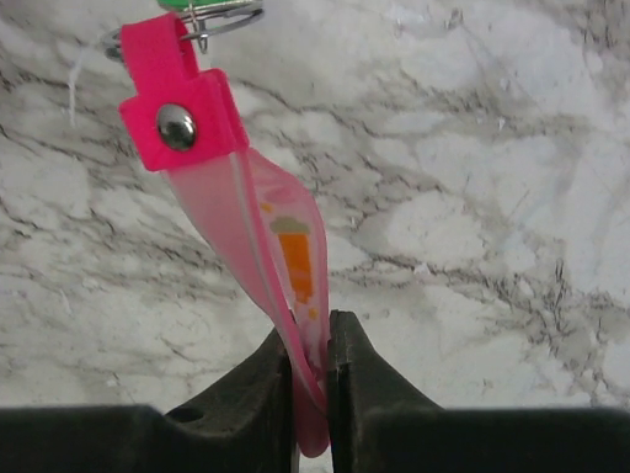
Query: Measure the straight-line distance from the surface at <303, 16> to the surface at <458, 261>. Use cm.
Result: Approx. 16.1 cm
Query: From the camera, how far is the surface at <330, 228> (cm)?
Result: Approx. 25.4 cm
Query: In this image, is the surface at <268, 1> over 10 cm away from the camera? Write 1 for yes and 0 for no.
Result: 1
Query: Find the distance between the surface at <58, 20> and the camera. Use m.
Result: Approx. 0.184 m
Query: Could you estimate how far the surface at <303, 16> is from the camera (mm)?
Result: Approx. 197 mm
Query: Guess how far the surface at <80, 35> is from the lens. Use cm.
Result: Approx. 18.8 cm
